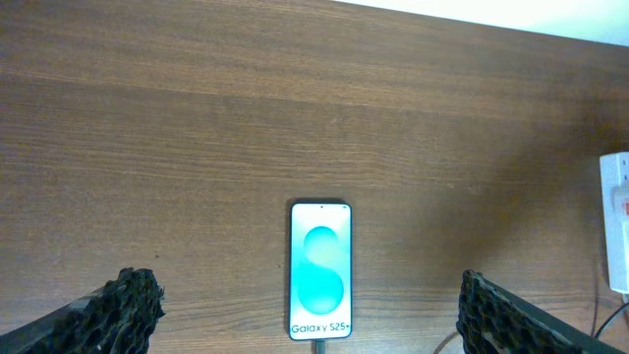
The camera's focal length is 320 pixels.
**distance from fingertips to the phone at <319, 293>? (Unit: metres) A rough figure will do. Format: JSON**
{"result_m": 0.30}

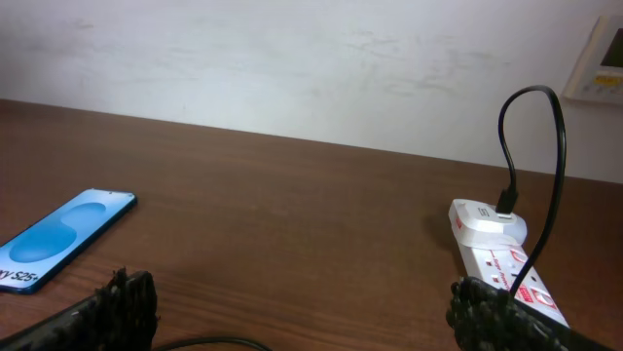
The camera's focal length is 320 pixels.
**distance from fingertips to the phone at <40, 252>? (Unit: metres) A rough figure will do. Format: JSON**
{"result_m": 0.35}

